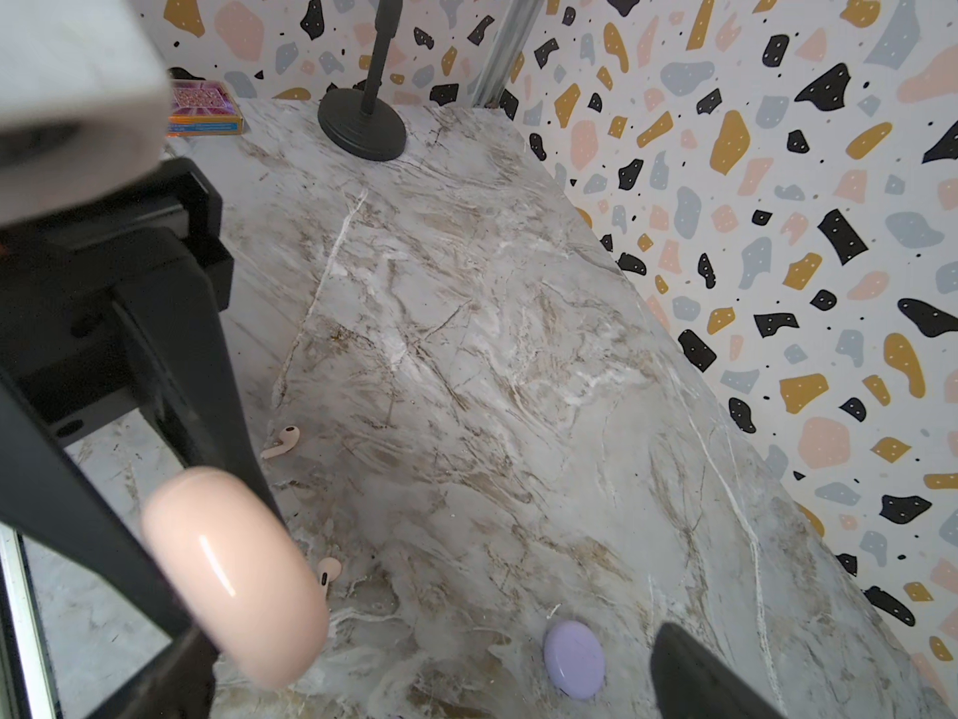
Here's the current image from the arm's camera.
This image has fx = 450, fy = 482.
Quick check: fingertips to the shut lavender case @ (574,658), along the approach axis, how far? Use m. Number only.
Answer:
0.156
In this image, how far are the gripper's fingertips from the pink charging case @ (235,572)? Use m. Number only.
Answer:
0.042
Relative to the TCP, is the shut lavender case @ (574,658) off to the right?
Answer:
Yes.
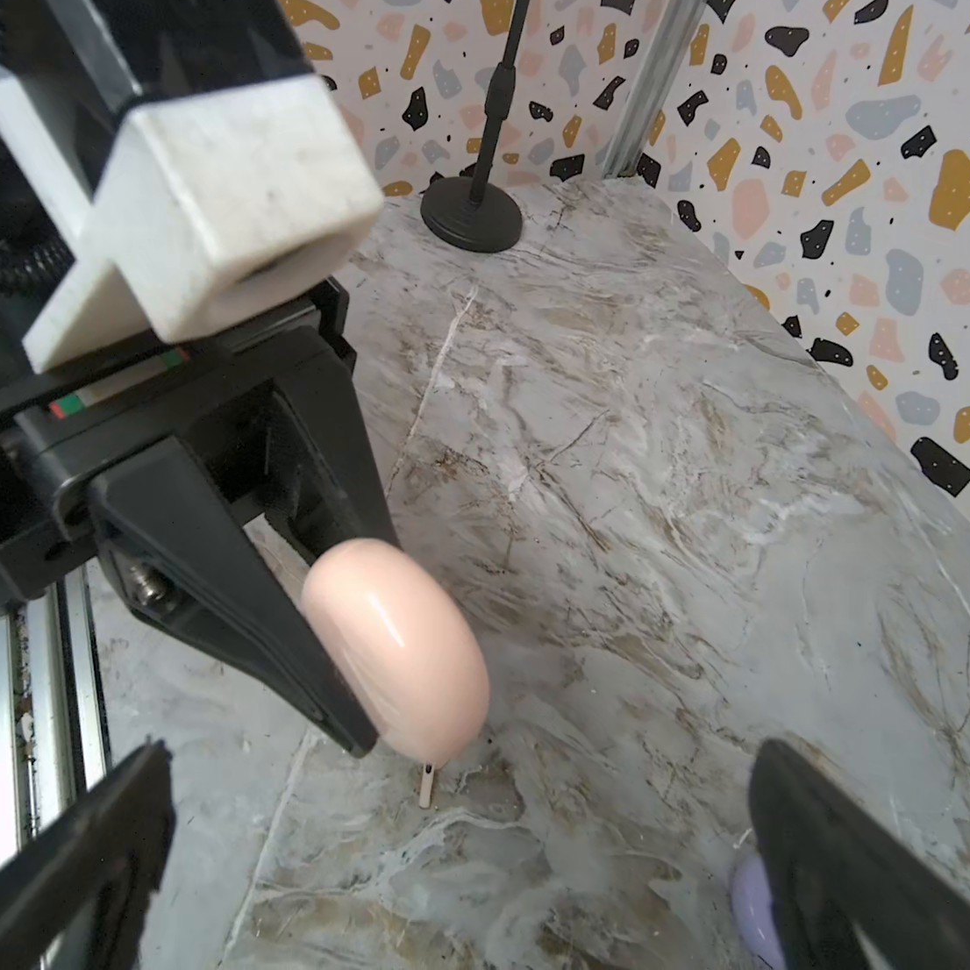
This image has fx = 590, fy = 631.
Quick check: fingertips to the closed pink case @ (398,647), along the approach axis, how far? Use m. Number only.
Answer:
0.028
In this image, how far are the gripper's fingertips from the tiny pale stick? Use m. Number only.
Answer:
0.259
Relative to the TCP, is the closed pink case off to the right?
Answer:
No.
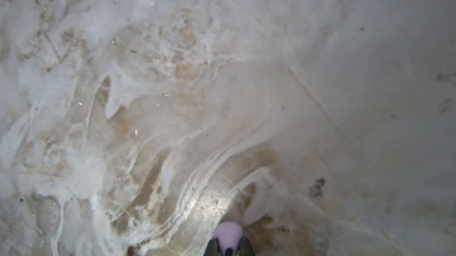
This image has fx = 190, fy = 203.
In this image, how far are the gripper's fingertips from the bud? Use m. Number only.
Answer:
0.007
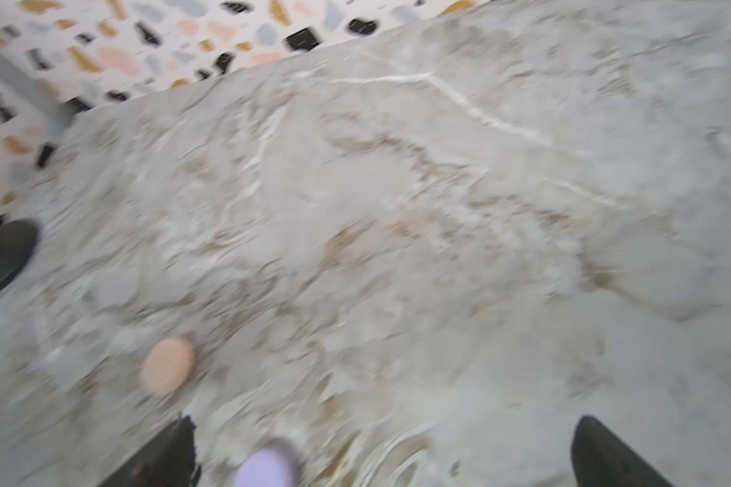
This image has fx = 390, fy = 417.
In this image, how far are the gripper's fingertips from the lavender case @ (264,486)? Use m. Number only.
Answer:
0.260
